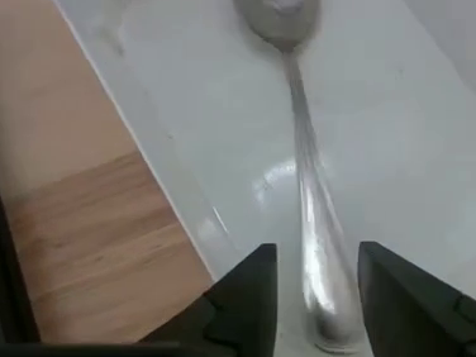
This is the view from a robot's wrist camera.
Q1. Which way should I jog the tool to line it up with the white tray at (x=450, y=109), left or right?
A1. Right.

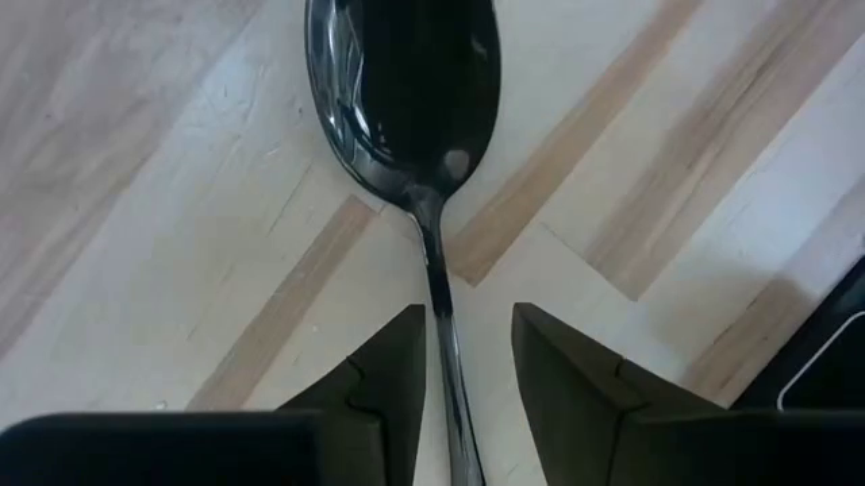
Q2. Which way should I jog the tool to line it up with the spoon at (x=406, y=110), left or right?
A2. Left.

